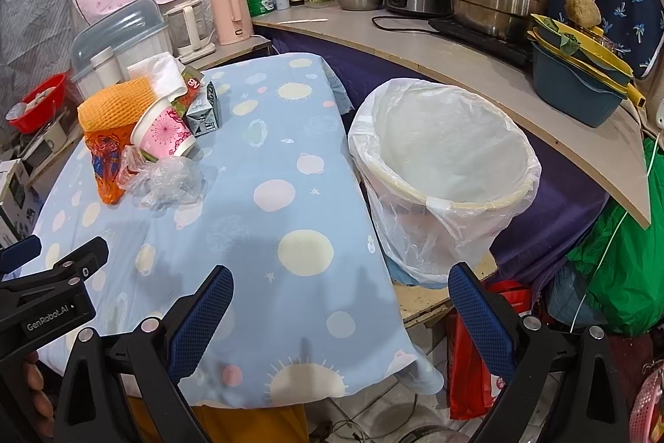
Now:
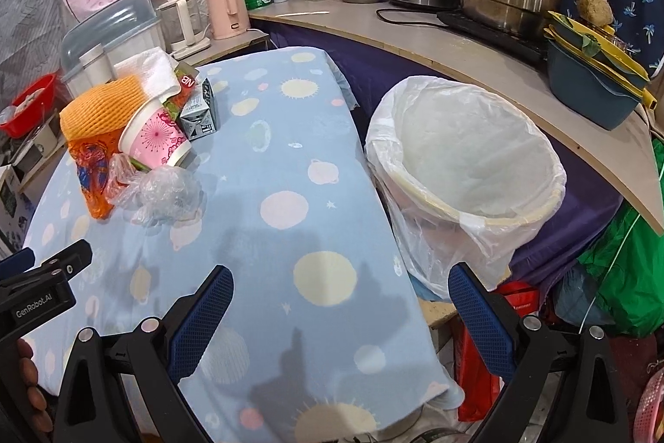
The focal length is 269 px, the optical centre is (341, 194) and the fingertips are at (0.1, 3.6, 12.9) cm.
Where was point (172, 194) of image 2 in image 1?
[177, 180]
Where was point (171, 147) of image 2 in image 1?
[178, 140]
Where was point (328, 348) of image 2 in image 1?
[304, 313]
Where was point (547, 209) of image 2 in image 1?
[516, 197]
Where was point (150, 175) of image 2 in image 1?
[159, 163]
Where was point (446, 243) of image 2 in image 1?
[419, 227]
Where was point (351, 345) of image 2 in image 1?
[325, 312]
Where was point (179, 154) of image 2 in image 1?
[184, 147]
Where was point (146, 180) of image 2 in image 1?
[155, 168]
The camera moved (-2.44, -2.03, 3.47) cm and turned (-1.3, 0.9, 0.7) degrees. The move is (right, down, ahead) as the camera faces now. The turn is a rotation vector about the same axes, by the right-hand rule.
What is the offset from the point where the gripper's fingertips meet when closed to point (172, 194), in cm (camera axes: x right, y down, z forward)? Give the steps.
Same point in image 1: (177, 180)
Lens distortion: too large to triangulate
Depth by eye: about 23.2 cm
Right of the camera: about -17.1 cm
Down from the camera: about 0.0 cm
From the fingertips = (right, down, depth) - fingertips = (-17.1, 0.0, 23.2) - (0.1, 3.6, 12.9) = (-17.2, -3.6, 10.3) cm
Is that point where the fingertips would close? no
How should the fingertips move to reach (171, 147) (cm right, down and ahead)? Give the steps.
Same point in image 1: (178, 140)
Lens distortion: too large to triangulate
Depth by eye: about 26.7 cm
Right of the camera: about -20.0 cm
Down from the camera: about -5.5 cm
From the fingertips = (right, down, depth) - fingertips = (-20.0, -5.5, 26.7) - (0.1, 3.6, 12.9) = (-20.1, -9.1, 13.8) cm
Is that point where the fingertips would close? no
